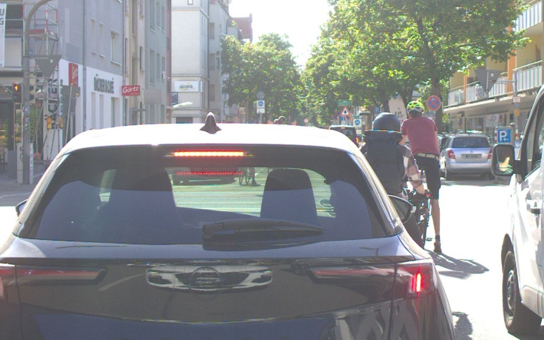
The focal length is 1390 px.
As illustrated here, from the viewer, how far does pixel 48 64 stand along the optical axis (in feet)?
154

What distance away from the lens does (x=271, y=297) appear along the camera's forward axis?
4.49 meters

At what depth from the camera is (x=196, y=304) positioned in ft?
15.0

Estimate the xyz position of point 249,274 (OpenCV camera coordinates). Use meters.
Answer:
(-0.08, 0.34, 4.63)

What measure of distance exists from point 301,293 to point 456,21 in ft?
162

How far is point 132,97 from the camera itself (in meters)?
62.6

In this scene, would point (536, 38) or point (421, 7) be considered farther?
point (536, 38)

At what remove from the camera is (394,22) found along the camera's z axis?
57.9 metres

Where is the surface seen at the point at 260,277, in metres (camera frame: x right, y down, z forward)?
(-0.04, 0.35, 4.56)

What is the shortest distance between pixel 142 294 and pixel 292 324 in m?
0.50

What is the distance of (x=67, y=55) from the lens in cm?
4708

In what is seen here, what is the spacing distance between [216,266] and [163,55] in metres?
72.9

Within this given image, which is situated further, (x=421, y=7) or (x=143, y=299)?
(x=421, y=7)

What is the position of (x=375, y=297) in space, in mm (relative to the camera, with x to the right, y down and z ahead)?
(341, 416, 4568)

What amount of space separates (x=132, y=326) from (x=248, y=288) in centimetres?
39

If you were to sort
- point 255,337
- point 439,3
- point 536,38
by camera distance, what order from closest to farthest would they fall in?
point 255,337, point 439,3, point 536,38

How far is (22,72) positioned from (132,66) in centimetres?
1552

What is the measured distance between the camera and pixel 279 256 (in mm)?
4642

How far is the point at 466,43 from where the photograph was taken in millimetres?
57783

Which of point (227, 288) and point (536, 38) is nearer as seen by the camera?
point (227, 288)

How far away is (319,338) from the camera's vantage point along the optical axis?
4.52 meters

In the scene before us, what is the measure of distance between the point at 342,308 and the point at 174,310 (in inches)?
22.1

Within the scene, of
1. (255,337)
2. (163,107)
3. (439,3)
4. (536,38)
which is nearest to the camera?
(255,337)
